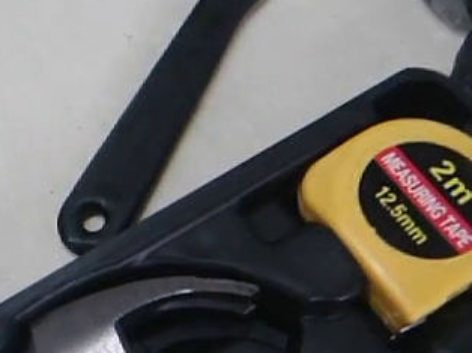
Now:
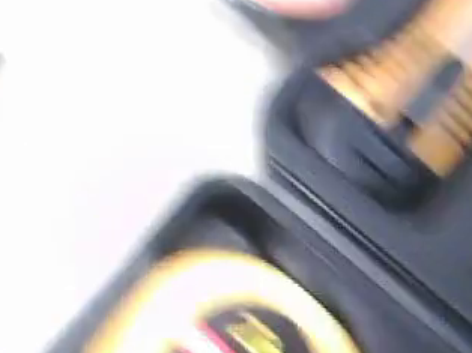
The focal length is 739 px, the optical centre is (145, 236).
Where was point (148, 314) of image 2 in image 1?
[360, 143]
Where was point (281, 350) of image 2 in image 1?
[463, 184]
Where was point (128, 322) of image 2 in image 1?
[344, 146]
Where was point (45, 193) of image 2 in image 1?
[271, 78]
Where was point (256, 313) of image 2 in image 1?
[446, 156]
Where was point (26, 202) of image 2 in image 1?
[255, 81]
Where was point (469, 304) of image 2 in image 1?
out of view
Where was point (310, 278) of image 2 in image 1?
out of view
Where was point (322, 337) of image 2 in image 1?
out of view
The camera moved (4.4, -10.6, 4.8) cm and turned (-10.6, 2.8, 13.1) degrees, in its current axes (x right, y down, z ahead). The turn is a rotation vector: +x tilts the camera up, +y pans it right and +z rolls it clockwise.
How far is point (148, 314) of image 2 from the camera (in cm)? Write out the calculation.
In image 1: (360, 143)
Lens distortion: small
With the camera's turn undone = (360, 143) rotated by (10.6, -2.8, -13.1) degrees = (287, -42)
Shift in y = -42 - 314 = -356 px
Pixels from centre = -42 - 236 = -278 px
Depth = (focal length · move down - pixels from centre · move ahead) / shift = (739 · (-10.6) - (-278) · 4.8) / (-356) = (-7833.4 - (-1334.4)) / (-356) = -6499 / (-356) = 18.3 cm
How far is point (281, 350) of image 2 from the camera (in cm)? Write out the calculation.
In image 1: (463, 184)
Lens distortion: small
With the camera's turn undone = (463, 184) rotated by (10.6, -2.8, -13.1) degrees = (397, -23)
Shift in y = -23 - 350 = -373 px
Pixels from centre = -23 - 236 = -259 px
Depth = (focal length · move down - pixels from centre · move ahead) / shift = (739 · (-10.6) - (-259) · 4.8) / (-373) = (-7833.4 - (-1243.2)) / (-373) = -6590.2 / (-373) = 17.7 cm
